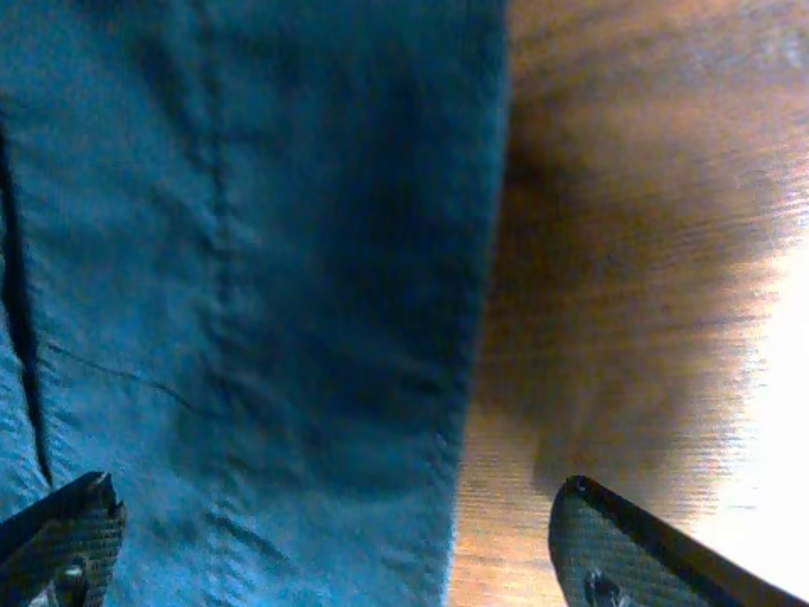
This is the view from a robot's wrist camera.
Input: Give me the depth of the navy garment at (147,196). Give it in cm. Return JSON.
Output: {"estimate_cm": 12.4}
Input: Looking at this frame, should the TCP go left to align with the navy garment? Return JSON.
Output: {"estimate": true}
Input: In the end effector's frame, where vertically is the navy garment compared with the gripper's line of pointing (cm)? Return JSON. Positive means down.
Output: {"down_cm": -4.1}
